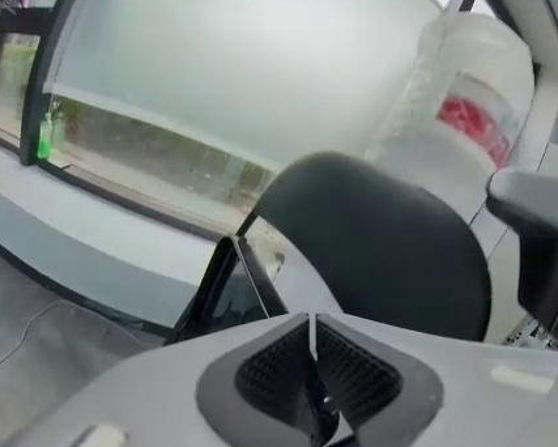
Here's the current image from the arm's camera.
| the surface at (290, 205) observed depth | 0.33 m |
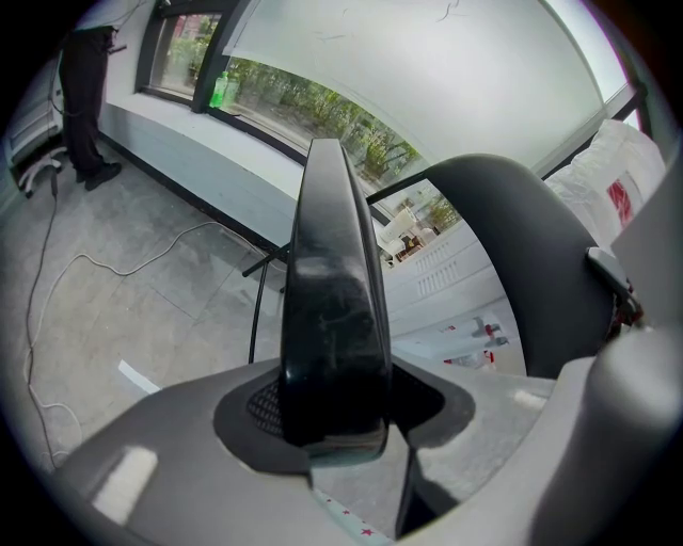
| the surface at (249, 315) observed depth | 0.61 m |
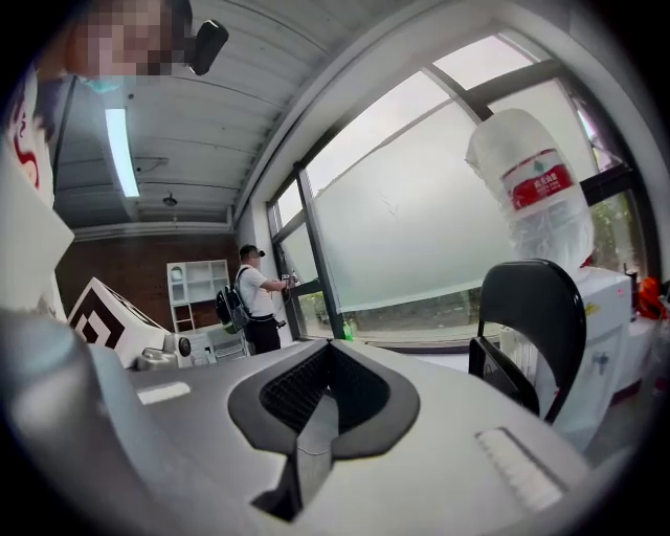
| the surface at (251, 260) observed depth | 1.56 m |
